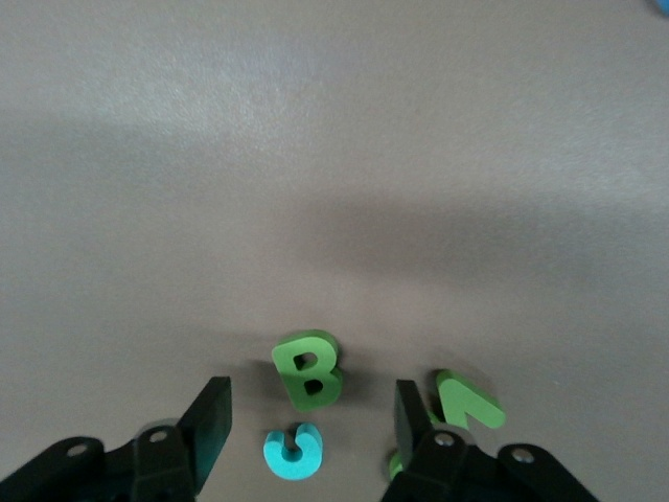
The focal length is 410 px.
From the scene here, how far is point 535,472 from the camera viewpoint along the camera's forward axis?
97 mm

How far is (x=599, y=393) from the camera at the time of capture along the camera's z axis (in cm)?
17.2

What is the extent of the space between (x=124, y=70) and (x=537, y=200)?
0.165 metres

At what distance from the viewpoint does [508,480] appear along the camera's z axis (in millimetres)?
99

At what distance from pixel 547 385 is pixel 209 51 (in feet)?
0.626

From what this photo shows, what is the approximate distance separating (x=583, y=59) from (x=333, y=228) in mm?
109

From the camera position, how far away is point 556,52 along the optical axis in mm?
144

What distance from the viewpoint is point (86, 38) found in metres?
0.149

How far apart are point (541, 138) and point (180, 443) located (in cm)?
15.8

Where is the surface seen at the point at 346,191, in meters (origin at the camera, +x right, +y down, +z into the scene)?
(0.003, -0.025, 0.158)

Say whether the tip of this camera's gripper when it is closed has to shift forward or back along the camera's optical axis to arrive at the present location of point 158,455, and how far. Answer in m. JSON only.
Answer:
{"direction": "back", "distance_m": 0.061}

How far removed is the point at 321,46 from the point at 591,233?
4.94 inches

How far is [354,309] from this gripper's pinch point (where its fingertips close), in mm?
44

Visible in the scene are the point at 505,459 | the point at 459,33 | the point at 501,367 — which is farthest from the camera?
the point at 501,367

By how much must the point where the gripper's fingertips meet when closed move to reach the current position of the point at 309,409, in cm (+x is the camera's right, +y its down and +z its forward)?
(-0.1, 0.3, 0.7)

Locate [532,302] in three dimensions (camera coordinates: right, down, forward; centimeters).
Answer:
(8.0, 1.9, 16.5)

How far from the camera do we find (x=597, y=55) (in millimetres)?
144

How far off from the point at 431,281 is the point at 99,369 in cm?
14.9

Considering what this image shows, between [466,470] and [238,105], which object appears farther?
[238,105]

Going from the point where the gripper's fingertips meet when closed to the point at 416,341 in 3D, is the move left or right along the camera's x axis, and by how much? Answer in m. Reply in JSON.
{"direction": "right", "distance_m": 0.043}

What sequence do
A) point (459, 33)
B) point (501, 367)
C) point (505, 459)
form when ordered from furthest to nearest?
1. point (501, 367)
2. point (459, 33)
3. point (505, 459)

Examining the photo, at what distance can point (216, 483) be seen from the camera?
18.8 cm

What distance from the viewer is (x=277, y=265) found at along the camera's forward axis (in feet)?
0.543

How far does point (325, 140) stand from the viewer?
15.4 cm

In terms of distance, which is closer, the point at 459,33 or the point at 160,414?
the point at 459,33

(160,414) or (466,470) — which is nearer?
(466,470)

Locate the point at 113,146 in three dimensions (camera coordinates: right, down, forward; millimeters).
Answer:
(-88, -42, 157)
